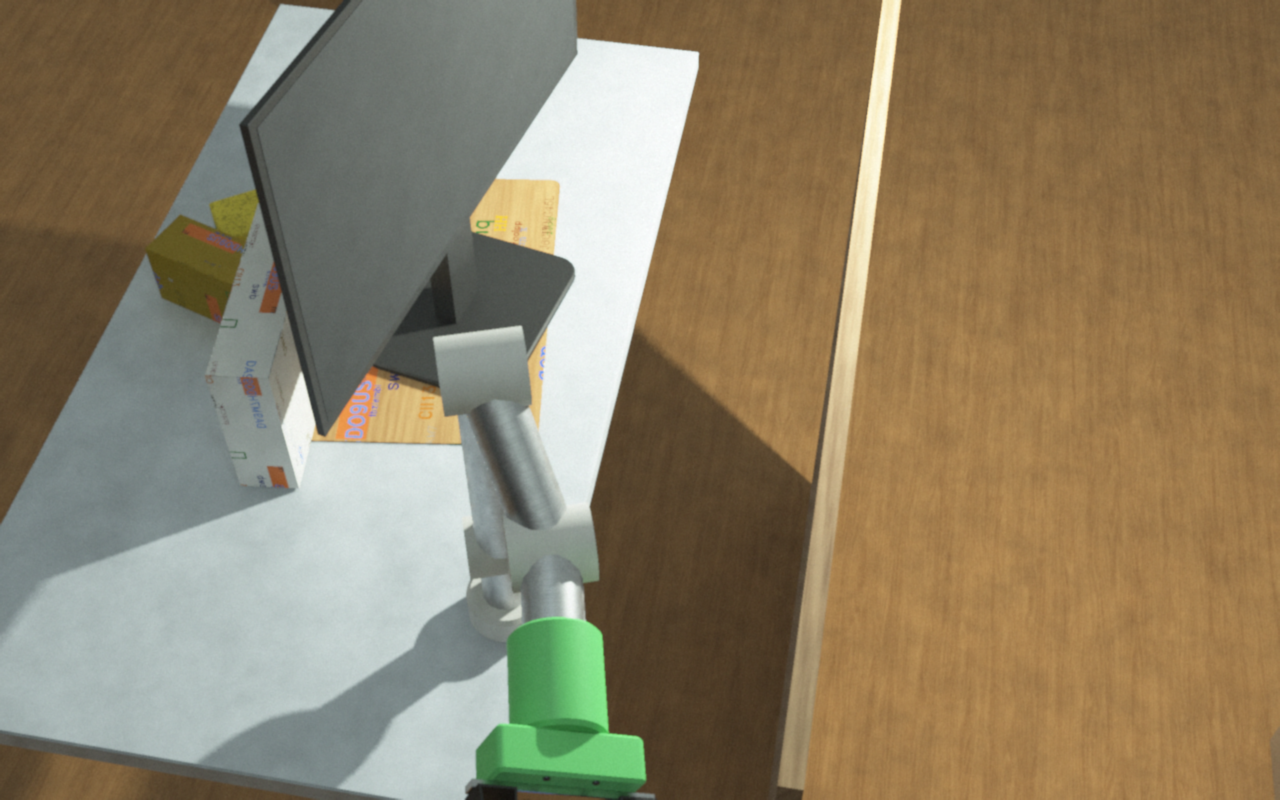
the monitor at <404, 183> camera range: 1.43 m
relative depth the box at <260, 375> wrt the point at <479, 431>: 0.35 m
distance from camera to the point at <264, 447>: 1.51 m
the monitor at <404, 183>–the box at <260, 375> distance: 0.22 m
the point at <478, 236> depth value: 1.77 m
depth at the point at <624, 798>: 1.01 m
